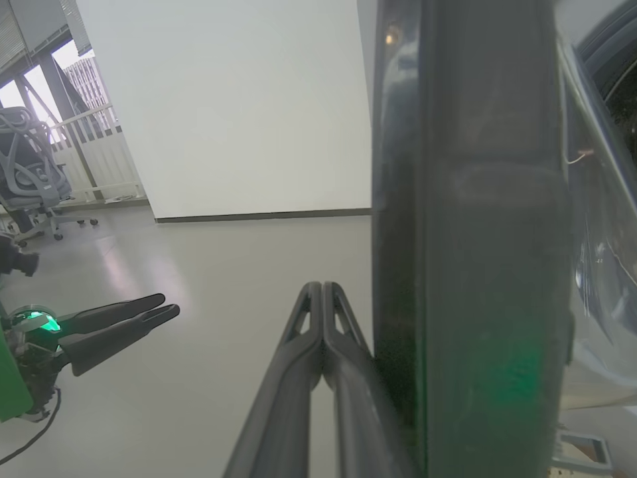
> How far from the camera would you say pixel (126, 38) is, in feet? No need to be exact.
About 7 feet.
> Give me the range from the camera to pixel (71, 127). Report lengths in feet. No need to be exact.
Looks like 12 feet.
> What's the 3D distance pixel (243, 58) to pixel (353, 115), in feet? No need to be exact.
It's about 2 feet.
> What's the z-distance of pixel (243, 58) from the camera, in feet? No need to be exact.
Somewhere near 6 feet.
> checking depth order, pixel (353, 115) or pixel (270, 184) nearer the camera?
Pixel (353, 115).
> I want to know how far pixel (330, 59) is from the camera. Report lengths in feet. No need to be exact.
Maybe 5 feet.
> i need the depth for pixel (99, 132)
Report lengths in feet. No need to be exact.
It's roughly 12 feet from the lens.
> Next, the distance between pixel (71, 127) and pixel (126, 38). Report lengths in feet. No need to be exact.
Close to 8 feet.
